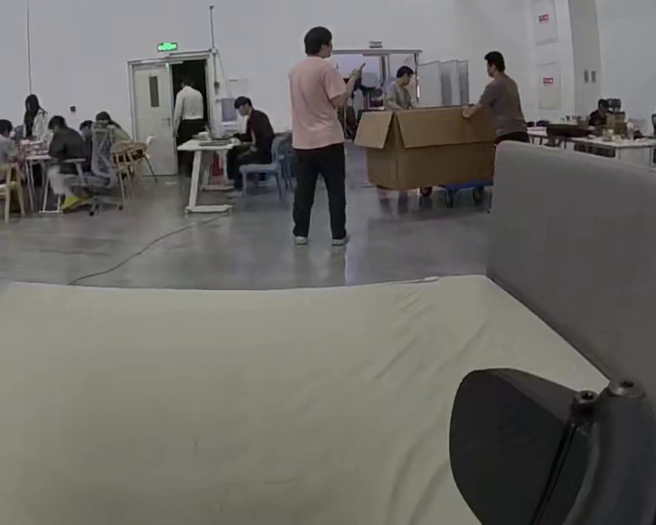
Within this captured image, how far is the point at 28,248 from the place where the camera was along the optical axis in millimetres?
3146

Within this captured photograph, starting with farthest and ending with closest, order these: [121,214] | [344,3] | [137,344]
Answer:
1. [344,3]
2. [121,214]
3. [137,344]

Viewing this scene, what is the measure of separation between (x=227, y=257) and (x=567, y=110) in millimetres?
6798

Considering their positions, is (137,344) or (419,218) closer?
(137,344)

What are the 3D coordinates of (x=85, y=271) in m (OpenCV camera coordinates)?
(-1.790, 0.127, 2.810)

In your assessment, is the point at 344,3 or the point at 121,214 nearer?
the point at 121,214

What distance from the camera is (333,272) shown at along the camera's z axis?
3.047 m

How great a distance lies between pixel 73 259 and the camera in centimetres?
298.0

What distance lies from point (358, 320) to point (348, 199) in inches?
158.11

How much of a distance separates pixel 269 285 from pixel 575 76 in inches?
269.00

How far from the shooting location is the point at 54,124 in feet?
13.094

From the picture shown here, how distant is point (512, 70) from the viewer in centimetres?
737.4

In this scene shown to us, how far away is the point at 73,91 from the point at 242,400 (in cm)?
728.5

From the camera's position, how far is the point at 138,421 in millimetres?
840

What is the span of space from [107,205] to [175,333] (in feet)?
13.959

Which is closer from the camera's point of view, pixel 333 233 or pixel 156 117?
pixel 333 233

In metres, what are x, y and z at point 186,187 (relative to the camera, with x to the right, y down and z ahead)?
(-2.107, -1.104, 5.974)

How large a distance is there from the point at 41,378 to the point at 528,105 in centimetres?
895.9

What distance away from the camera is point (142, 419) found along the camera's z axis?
2.787 ft

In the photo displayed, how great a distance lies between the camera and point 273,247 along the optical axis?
3.528 metres

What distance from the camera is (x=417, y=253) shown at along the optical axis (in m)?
3.432

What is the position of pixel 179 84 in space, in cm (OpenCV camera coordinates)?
(-247.3, -301.6, 639.9)

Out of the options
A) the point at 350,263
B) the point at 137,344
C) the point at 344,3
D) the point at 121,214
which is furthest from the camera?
the point at 344,3
